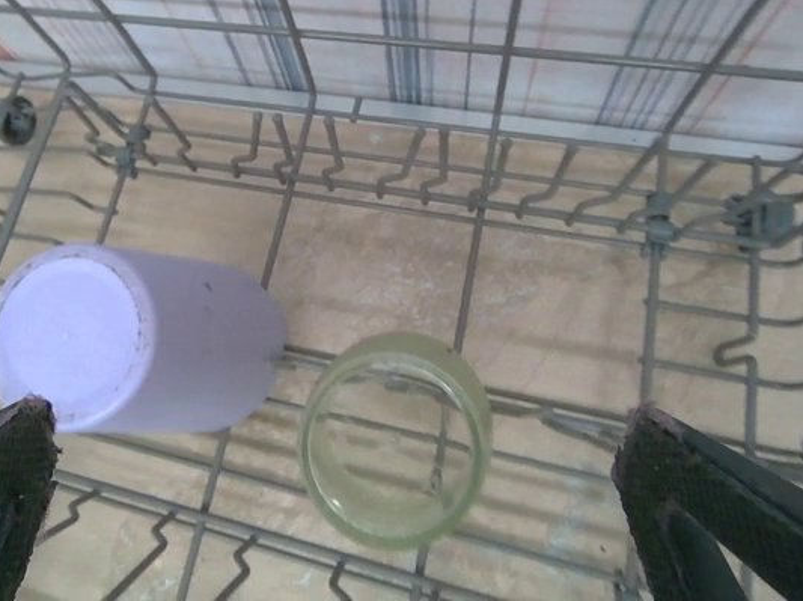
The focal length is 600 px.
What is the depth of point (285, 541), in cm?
30.3
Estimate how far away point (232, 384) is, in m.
0.25
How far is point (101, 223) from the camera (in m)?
0.36
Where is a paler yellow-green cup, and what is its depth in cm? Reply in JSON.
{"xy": [389, 484], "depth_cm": 31.5}
